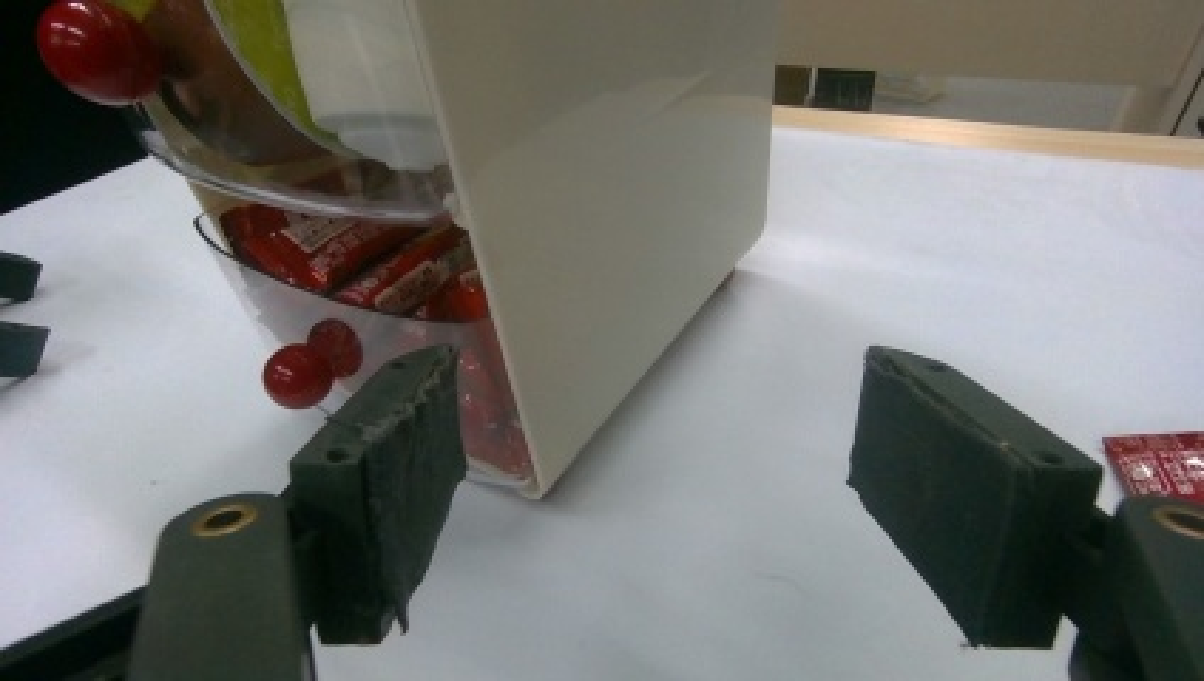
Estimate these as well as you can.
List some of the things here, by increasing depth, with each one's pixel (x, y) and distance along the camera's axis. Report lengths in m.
red cherry: [97, 49]; 0.107 m
red cherry: [296, 375]; 0.159 m
red cherry: [336, 341]; 0.164 m
red snack packet: [1171, 463]; 0.166 m
red snack packet: [316, 253]; 0.190 m

